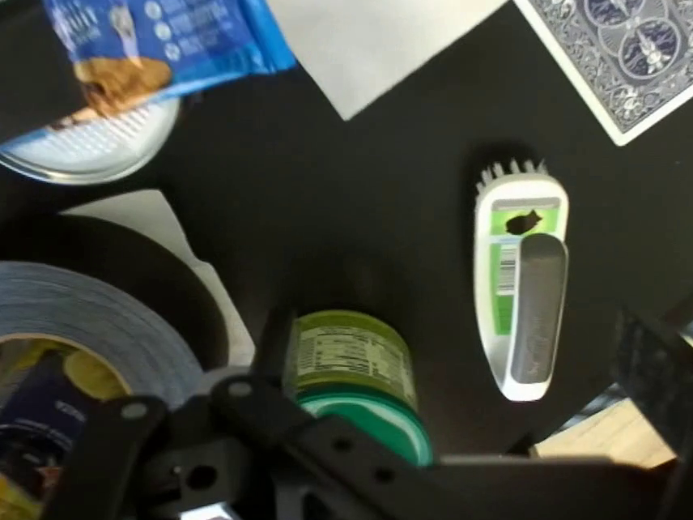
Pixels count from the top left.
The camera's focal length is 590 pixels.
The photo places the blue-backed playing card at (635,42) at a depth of 25 cm.
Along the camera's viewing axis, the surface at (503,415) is 35 cm out.
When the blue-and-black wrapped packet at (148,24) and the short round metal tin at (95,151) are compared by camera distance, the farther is the short round metal tin.
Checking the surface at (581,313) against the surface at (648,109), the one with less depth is the surface at (648,109).
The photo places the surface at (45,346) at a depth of 28 cm.
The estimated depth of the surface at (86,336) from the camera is 26 cm.
